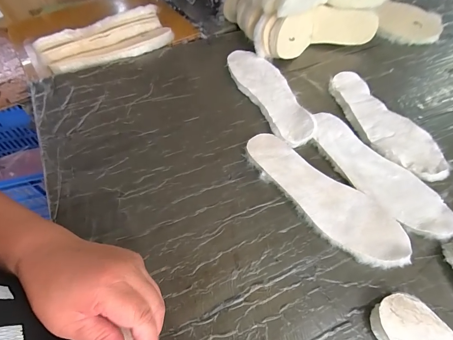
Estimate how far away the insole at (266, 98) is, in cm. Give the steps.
Edges: (235, 51), (307, 142)
True span ≈ 22.6 cm
Span in the image = √((307 − 235)² + (142 − 51)²) = 116 px
Focal length ≈ 260 px
Distance = focal length × true span / span in the image = 260 × 22.6 / 116 = 50.7 cm
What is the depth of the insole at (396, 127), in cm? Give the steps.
Edges: (329, 81), (446, 178)
True span ≈ 27.6 cm
Span in the image = √((446 − 329)² + (178 − 81)²) = 152 px
Distance = focal length × true span / span in the image = 260 × 27.6 / 152 = 47.2 cm
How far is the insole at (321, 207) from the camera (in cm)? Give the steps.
Edges: (245, 149), (411, 260)
True span ≈ 30.1 cm
Span in the image = √((411 − 245)² + (260 − 149)²) = 200 px
Distance = focal length × true span / span in the image = 260 × 30.1 / 200 = 39.1 cm
